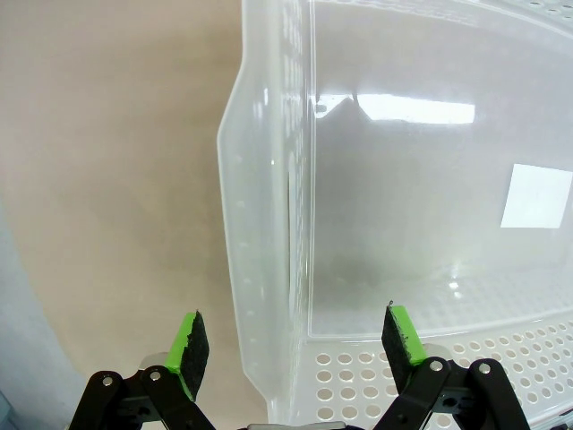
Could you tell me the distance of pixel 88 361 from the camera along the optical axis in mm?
215

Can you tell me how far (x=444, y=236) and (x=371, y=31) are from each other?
0.10 meters

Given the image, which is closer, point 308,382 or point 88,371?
point 308,382

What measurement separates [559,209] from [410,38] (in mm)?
132

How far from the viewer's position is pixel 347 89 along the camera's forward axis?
0.421ft

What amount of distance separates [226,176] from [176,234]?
100 millimetres

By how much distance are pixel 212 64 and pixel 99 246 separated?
0.12m

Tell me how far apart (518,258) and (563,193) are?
4.9cm

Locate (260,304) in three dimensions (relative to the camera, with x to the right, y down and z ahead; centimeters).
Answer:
(-0.7, 2.3, 8.6)

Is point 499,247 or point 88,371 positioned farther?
point 88,371

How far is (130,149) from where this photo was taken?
0.14 m

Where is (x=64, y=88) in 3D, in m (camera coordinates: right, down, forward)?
(-0.115, -0.068, 0.130)

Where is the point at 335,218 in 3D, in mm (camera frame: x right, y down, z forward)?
(23, -1, 153)

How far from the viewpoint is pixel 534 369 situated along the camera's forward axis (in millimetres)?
143

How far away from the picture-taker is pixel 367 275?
16.5 centimetres

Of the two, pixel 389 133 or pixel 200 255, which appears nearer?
pixel 389 133

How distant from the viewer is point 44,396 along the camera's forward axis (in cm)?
26.1

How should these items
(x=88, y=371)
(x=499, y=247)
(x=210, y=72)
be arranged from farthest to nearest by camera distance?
(x=88, y=371) > (x=499, y=247) > (x=210, y=72)

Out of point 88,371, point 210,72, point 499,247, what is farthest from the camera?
point 88,371

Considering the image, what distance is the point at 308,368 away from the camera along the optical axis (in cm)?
16.7

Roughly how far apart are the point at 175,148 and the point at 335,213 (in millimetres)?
81

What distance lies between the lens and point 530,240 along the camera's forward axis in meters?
0.15

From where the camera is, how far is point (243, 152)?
0.07 metres
